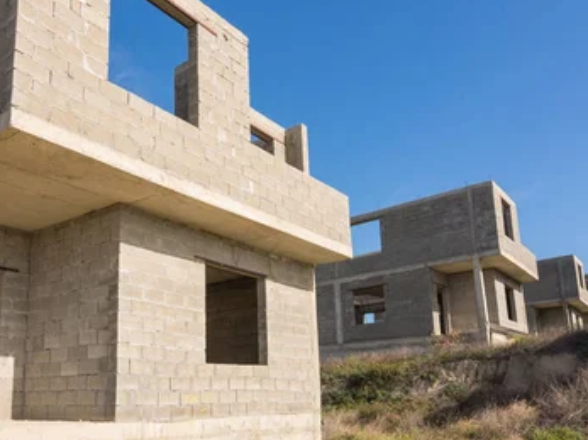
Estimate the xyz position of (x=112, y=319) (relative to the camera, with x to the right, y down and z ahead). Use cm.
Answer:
(-226, 124, 762)

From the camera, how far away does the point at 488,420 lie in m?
13.7

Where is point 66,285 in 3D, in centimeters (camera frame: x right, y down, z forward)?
(-311, 89, 831)

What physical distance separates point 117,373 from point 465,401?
11741mm

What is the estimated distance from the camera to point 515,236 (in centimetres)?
2440

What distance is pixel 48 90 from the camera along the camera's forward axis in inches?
253

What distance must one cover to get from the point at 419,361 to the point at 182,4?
14.0m

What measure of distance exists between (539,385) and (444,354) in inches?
165

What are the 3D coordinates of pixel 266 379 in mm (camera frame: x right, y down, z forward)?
(-444, 2606, 10094)

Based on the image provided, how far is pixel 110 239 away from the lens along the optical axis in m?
7.99

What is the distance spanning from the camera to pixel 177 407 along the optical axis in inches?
321

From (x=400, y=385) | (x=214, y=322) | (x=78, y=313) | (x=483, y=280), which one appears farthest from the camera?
(x=483, y=280)

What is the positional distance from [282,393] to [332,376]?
966cm

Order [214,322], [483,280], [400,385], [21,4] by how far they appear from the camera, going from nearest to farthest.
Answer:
[21,4], [214,322], [400,385], [483,280]

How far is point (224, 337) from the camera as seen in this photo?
499 inches

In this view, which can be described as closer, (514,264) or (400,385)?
(400,385)

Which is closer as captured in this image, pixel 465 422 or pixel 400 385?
pixel 465 422

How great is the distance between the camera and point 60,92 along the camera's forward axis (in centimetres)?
656

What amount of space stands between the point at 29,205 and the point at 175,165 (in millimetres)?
2022

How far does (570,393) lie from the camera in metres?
13.9

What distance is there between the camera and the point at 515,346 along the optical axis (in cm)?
1940

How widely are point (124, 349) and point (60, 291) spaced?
152 centimetres

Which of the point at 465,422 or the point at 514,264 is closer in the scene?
the point at 465,422
